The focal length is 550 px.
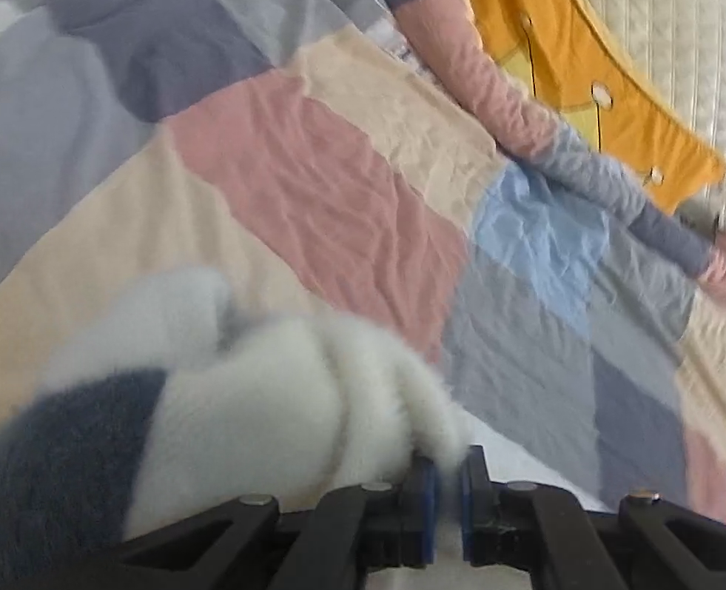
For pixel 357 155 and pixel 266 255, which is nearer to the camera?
pixel 266 255

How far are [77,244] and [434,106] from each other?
45.0cm

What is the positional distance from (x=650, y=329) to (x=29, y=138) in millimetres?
638

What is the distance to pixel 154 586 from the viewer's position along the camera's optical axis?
6.6 centimetres

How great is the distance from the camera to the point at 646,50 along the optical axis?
91.7 centimetres

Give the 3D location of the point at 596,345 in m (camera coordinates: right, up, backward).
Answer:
(0.237, -0.050, -0.525)

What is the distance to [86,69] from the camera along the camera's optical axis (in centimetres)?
30.0

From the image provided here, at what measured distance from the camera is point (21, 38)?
281 mm

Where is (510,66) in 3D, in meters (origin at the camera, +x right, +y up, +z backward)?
(0.221, 0.365, -0.802)

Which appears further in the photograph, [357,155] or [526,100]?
[526,100]

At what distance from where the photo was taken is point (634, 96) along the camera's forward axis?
2.852 ft

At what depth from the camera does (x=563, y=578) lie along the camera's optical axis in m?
0.07

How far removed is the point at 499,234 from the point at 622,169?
0.32 metres

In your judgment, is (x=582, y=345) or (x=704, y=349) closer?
(x=582, y=345)

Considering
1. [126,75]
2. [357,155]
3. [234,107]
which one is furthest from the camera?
[357,155]

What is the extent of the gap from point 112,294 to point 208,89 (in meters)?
0.19

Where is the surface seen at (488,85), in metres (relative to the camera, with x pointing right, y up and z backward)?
(0.143, 0.252, -0.614)

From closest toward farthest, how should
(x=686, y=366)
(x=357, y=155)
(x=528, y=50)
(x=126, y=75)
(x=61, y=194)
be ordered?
1. (x=61, y=194)
2. (x=126, y=75)
3. (x=357, y=155)
4. (x=686, y=366)
5. (x=528, y=50)

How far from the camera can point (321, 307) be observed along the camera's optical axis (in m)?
0.35

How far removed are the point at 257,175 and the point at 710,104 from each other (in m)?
0.99

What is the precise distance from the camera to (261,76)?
0.44m

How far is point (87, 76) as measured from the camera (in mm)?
298

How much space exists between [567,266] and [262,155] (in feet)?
1.17
